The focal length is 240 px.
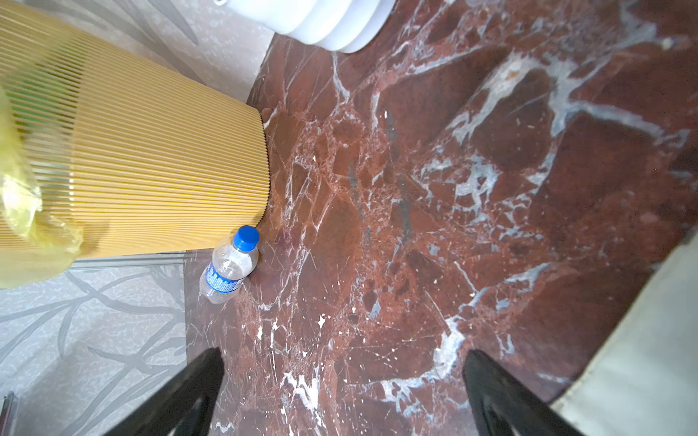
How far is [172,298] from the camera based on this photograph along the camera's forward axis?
841 mm

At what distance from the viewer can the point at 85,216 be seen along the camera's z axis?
0.242 meters

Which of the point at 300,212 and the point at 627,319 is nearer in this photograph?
the point at 627,319

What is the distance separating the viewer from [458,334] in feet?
0.495

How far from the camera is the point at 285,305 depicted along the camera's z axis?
0.309 meters

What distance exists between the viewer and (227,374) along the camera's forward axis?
0.456 metres

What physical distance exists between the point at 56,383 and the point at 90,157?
753mm

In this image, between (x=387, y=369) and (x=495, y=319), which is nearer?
(x=495, y=319)

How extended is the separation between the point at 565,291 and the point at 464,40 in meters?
0.148

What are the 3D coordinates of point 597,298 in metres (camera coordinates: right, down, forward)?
(0.113, 0.032, 0.108)

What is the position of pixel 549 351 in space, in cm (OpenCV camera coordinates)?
(10.2, 6.0, 11.9)

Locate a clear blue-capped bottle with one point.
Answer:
(230,266)

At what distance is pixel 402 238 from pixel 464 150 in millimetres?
69

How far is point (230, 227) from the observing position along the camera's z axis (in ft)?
1.178

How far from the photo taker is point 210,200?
1.021 ft

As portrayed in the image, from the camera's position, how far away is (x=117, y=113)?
252 mm

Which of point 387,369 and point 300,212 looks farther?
point 300,212

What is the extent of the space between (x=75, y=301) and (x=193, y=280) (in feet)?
1.121
